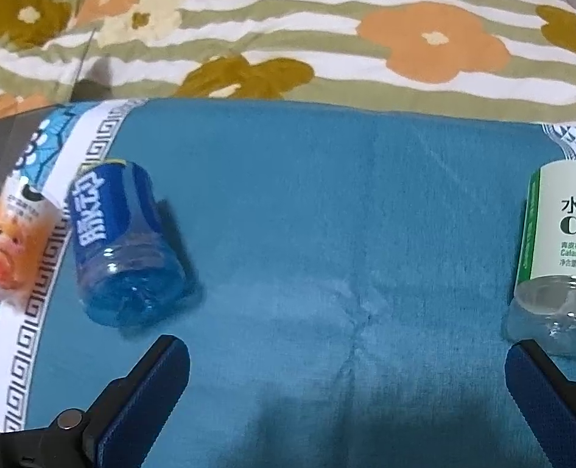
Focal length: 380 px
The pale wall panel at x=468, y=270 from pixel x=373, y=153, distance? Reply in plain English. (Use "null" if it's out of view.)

null

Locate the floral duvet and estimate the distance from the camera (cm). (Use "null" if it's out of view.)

x=290, y=24, 64.9 centimetres

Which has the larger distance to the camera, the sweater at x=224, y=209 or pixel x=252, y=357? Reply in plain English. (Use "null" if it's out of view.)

null

